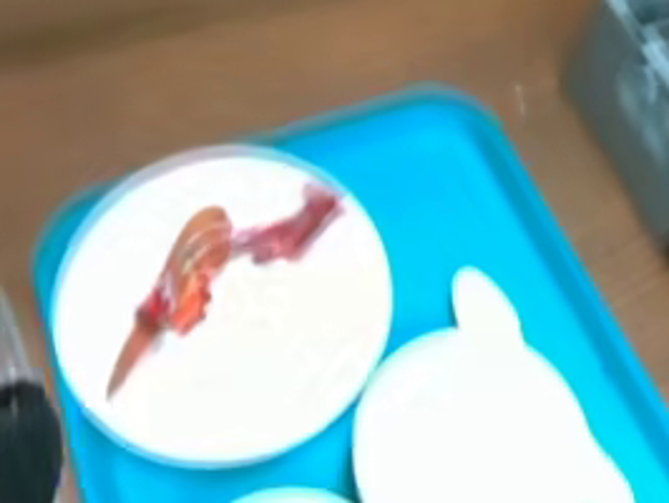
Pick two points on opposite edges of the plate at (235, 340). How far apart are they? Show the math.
True span ≈ 18.4 cm
Edges: (134, 446), (311, 168)
Span in the image = √((311 − 134)² + (446 − 168)²) = 330 px
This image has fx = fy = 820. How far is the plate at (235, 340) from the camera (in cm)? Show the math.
Distance from the camera = focal length × true span / span in the image = 820 × 18.4 / 330 = 45.7 cm
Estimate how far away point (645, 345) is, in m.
0.504
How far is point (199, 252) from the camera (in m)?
0.463
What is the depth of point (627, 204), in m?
0.563
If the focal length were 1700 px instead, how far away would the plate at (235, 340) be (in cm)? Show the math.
Distance from the camera = focal length × true span / span in the image = 1700 × 18.4 / 330 = 94.8 cm
